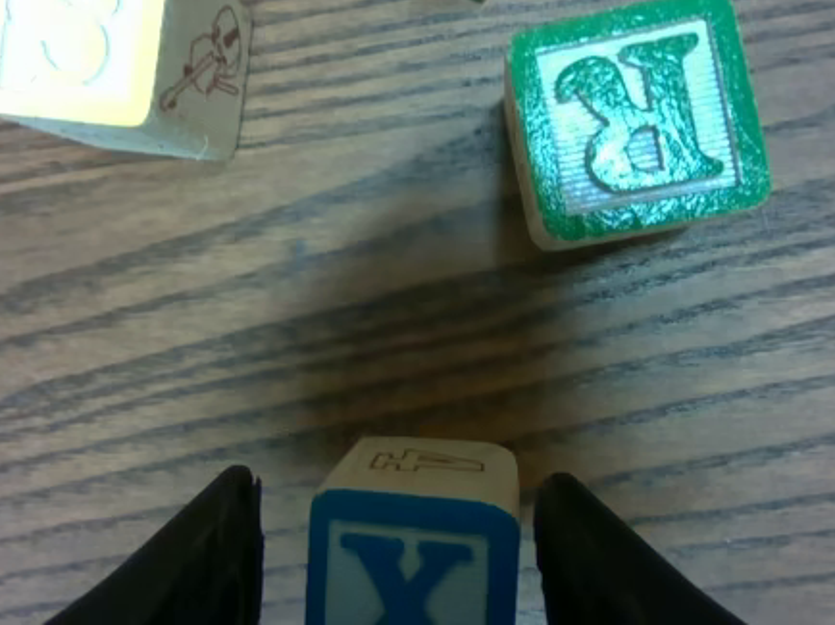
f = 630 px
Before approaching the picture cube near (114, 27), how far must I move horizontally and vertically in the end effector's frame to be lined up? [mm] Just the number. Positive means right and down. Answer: (-45, -66)
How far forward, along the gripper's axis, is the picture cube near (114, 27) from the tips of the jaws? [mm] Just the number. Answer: 27
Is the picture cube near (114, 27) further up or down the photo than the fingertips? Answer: up
